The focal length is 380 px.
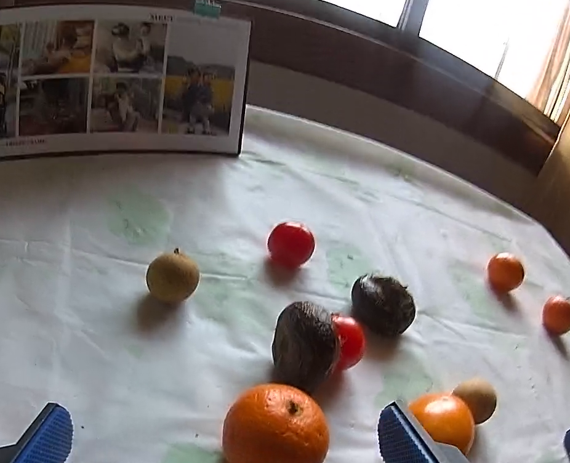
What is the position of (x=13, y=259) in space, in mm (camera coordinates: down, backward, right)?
(10, -172, -150)

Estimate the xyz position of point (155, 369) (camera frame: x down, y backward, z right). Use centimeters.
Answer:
(5.9, -14.8, -5.5)

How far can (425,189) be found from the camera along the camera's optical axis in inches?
18.57

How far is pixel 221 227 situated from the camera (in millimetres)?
257

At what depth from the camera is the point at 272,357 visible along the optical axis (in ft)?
0.576

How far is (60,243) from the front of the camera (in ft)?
0.640

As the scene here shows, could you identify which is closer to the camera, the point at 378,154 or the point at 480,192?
the point at 378,154

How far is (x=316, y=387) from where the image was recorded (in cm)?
15.2

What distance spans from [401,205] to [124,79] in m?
0.298

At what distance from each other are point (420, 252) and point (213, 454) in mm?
256

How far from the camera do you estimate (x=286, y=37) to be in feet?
2.198

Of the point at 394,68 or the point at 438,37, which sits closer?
the point at 394,68

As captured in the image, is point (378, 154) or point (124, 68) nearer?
point (124, 68)

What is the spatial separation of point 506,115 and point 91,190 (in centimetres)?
88.9

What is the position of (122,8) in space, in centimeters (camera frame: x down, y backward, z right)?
(-20.7, -27.3, -13.1)

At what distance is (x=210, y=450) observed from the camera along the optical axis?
125 millimetres

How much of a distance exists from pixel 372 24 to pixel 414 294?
28.56 inches

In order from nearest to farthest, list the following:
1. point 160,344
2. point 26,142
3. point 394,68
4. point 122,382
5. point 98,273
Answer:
point 122,382 → point 160,344 → point 98,273 → point 26,142 → point 394,68

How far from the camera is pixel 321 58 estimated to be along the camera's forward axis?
0.697m

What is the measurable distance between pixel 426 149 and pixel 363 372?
715 millimetres

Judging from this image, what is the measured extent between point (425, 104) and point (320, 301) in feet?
2.255

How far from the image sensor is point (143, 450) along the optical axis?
0.379 ft

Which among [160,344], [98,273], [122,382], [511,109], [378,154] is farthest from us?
[511,109]
